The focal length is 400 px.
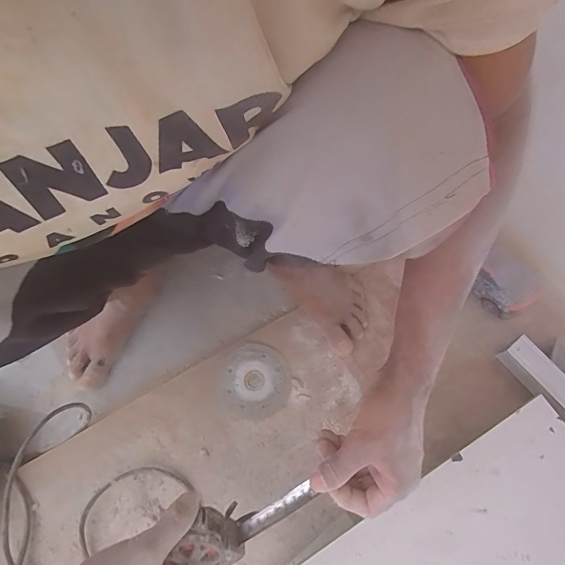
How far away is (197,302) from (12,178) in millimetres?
448

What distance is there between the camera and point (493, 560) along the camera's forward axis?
399 mm

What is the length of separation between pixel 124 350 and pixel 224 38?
1.723 ft

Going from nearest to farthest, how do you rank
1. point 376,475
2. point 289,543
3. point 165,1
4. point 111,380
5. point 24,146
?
point 165,1 → point 24,146 → point 376,475 → point 289,543 → point 111,380

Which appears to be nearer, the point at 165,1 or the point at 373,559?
the point at 165,1

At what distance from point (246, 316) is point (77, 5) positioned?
502 mm

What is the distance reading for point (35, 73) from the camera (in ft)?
0.500

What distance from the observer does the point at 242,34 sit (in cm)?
15.2

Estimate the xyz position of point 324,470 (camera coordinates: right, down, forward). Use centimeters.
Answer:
(3.5, 15.9, 33.5)

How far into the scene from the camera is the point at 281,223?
26.3cm

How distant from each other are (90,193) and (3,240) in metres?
0.049

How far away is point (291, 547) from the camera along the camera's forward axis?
1.635ft

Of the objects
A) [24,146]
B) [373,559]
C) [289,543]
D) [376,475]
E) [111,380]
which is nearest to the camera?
[24,146]

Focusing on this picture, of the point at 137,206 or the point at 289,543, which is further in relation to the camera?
the point at 289,543

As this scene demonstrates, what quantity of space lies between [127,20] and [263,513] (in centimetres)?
37.2

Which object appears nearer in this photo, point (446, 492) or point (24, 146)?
point (24, 146)

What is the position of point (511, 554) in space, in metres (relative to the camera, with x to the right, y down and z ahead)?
(0.230, 0.274, 0.400)

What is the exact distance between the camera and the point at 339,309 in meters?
0.581

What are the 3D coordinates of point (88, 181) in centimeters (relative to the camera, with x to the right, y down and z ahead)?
(-9.6, -5.0, 19.6)

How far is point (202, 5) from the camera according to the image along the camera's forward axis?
14.3cm

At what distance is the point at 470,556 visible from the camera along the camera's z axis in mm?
398

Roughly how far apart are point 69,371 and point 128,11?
0.559m

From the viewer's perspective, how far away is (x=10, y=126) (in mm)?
168
